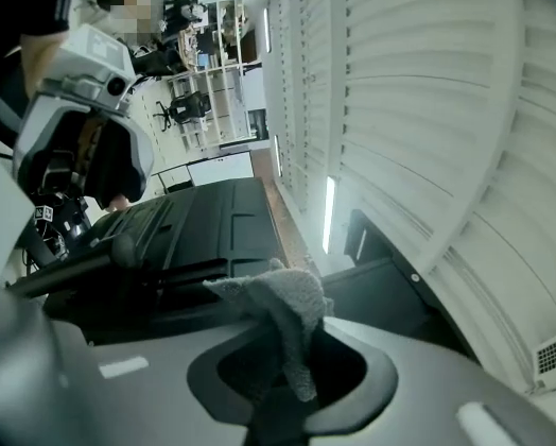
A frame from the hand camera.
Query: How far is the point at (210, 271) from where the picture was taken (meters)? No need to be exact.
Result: 0.24 m or so.
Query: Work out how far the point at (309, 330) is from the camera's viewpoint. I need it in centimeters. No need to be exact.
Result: 8 cm.
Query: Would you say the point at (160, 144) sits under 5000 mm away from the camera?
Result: Yes.
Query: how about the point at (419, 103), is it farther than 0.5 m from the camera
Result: Yes.
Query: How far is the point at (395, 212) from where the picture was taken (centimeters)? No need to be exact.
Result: Roughly 129 cm.
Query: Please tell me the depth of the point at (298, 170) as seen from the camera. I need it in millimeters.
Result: Roughly 3802 mm.
